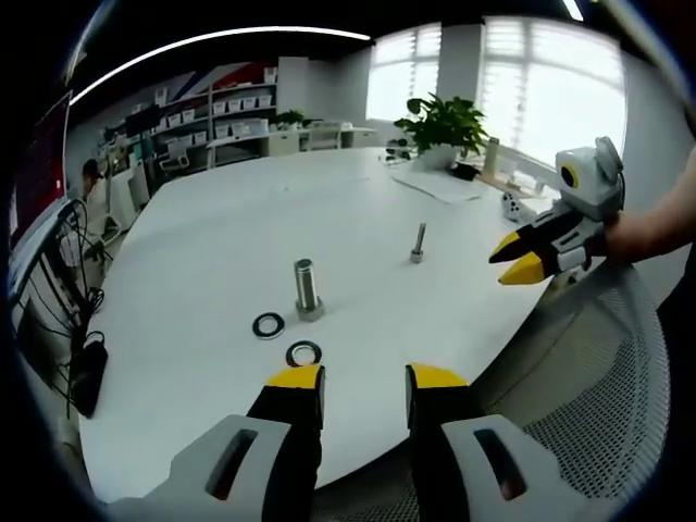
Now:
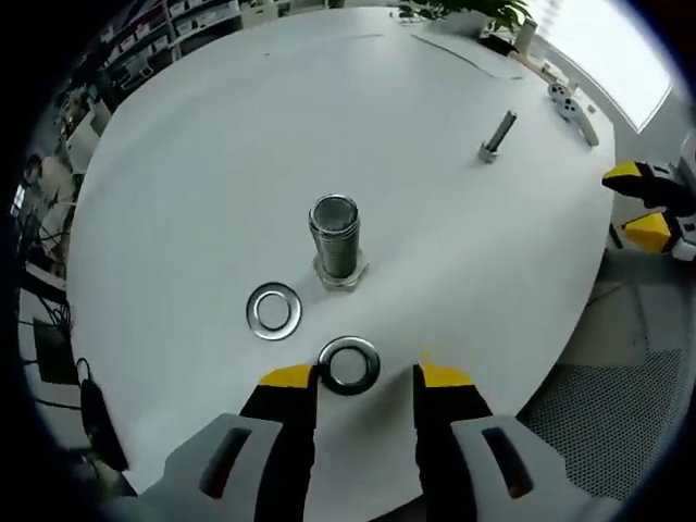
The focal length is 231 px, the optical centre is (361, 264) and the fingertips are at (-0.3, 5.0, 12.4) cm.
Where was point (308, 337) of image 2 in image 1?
[285, 340]
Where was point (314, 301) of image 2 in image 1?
[293, 324]
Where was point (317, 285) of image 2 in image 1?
[295, 317]
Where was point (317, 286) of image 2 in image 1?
[295, 317]
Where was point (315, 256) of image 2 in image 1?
[297, 300]
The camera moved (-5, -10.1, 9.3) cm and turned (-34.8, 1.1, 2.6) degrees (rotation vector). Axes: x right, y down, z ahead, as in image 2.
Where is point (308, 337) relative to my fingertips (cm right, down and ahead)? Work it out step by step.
Match in image 1: (285, 340)
Lens distortion: small
With the camera's turn undone = (285, 340) rotated by (34.8, -1.1, -2.6) degrees = (281, 199)
Parallax in y = 199 − 337 = -138 px
Pixels from centre = 199 − 264 = -65 px
Depth = (focal length × move down − pixels from centre × move ahead) / parallax = (231 × (-10.1) − (-65) × 9.3) / (-138) = (-2333.1 − (-604.5)) / (-138) = -1728.6 / (-138) = 12.5 cm
Right of the camera ≈ -3.0 cm
Down from the camera ≈ 4.2 cm
From the fingertips = (right, down, depth) − fingertips = (-3.0, 4.2, 12.5) − (-0.3, 5.0, 12.4) = (-2.7, -0.8, 0.1) cm
If I closed now, would that point be between the fingertips? maybe
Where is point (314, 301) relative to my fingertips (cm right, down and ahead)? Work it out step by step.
Match in image 1: (293, 324)
Lens distortion: small
With the camera's turn undone = (293, 324) rotated by (34.8, -1.1, -2.6) degrees = (286, 182)
Parallax in y = 182 − 301 = -119 px
Pixels from centre = 182 − 264 = -82 px
Depth = (focal length × move down − pixels from centre × move ahead) / parallax = (231 × (-10.1) − (-82) × 9.3) / (-119) = (-2333.1 − (-762.6)) / (-119) = -1570.5 / (-119) = 13.2 cm
Right of the camera = (x − centre x) × depth / focal length = (314 − 361) × 13.2 / 231 = -2.7 cm
Down from the camera = (y − centre y) × depth / focal length = (301 − 264) × 13.2 / 231 = 2.1 cm
From the fingertips = (right, down, depth) − fingertips = (-2.7, 2.1, 13.2) − (-0.3, 5.0, 12.4) = (-2.4, -2.9, 0.8) cm
If I closed now, would that point be between the fingertips? no
